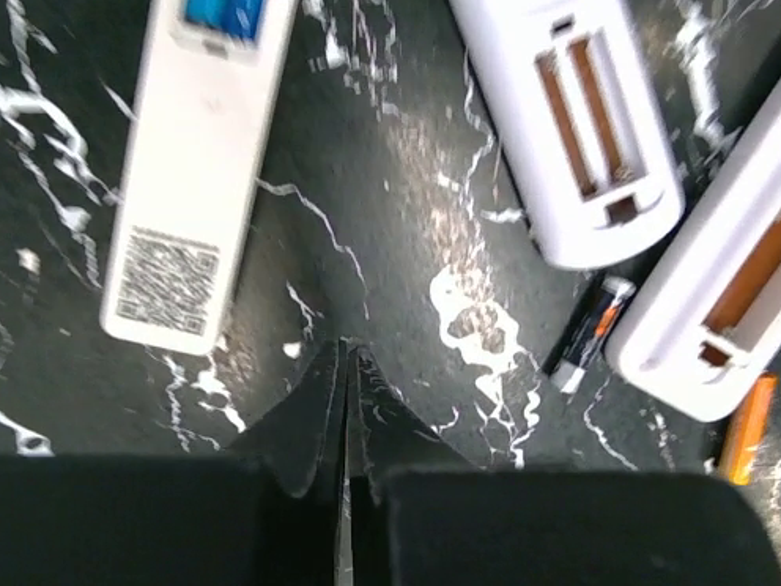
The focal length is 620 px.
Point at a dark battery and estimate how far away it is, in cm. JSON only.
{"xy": [611, 295], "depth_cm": 20.2}
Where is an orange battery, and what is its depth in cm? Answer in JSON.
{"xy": [748, 424], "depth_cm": 21.6}
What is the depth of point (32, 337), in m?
0.20
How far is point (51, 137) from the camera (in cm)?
18.9
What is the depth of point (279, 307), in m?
0.21
